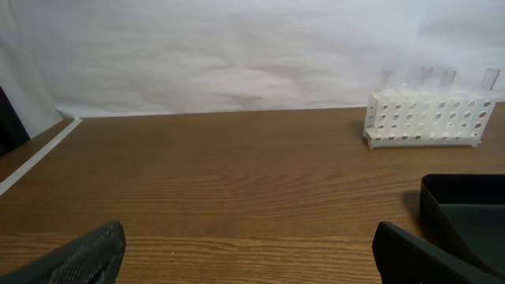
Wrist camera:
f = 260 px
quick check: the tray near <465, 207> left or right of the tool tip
right
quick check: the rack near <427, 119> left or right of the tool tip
right
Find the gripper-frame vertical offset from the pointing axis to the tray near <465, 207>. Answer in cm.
down 13.9
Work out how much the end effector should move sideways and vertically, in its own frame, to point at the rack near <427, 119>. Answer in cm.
right 27.1, then down 7.6
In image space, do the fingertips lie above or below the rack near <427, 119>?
below
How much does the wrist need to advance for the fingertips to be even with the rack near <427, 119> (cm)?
33.1
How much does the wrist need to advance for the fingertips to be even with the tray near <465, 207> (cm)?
19.4
